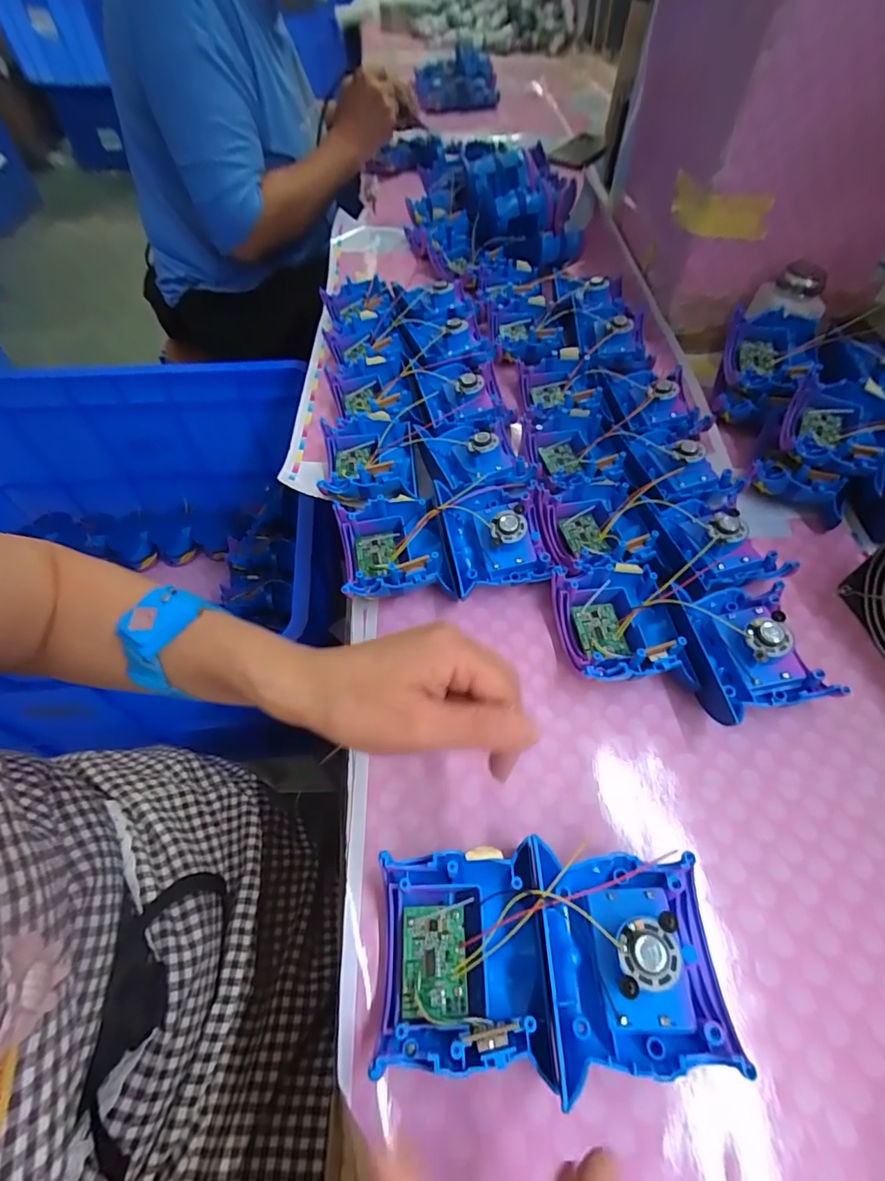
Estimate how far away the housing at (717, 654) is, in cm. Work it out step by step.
Edges: (567, 655), (847, 688)
True size ≈ 18.8 cm
Size in pixels = √((847 − 567)² + (688 − 655)²) = 282 px
Focal length ≈ 500 px
Depth = focal length × true size ÷ size in pixels = 500 × 18.8 ÷ 282 = 33.3 cm
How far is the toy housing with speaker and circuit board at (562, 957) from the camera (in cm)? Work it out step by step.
Edges: (369, 1068), (756, 1068)
True size ≈ 18.3 cm
Size in pixels = 756 − 369 = 387 px
Depth = focal length × true size ÷ size in pixels = 500 × 18.3 ÷ 387 = 23.6 cm
